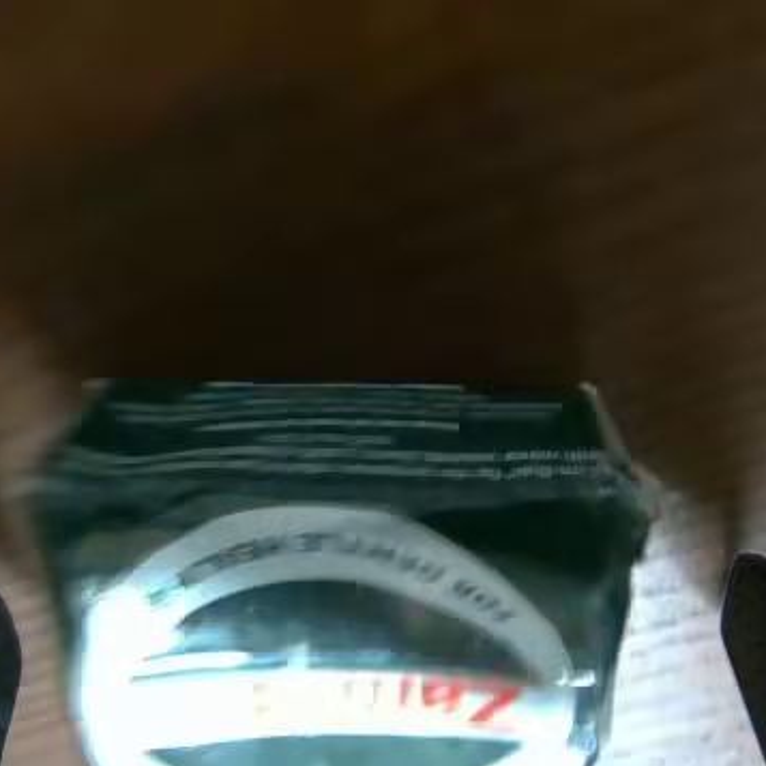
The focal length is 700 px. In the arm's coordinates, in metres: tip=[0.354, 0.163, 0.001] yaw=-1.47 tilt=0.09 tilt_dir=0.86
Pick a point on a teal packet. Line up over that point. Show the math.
Teal packet: pixel (340, 550)
Where the gripper would land: (348, 638)
Error right in the image ≈ 0.001 m
Error up in the image ≈ 0.025 m
Image right, in the arm's axes = (cos(yaw), sin(yaw)) = (cos(-1.47), sin(-1.47)) = (0.101, -0.995)
Image up, in the arm's axes = (-sin(yaw), cos(yaw)) = (0.995, 0.101)
Move = error right × image right + error up × image up = 0.001 × (0.101, -0.995) + 0.025 × (0.995, 0.101) = (0.025, 0.002) m
Target = tip + move = (0.354, 0.163) + (0.025, 0.002) = (0.379, 0.165) m
Distance to move = √(0.025² + 0.002²) = 0.025 m
Already lined up (within 0.02 m)? 0.025 ≥ 0.02, so no
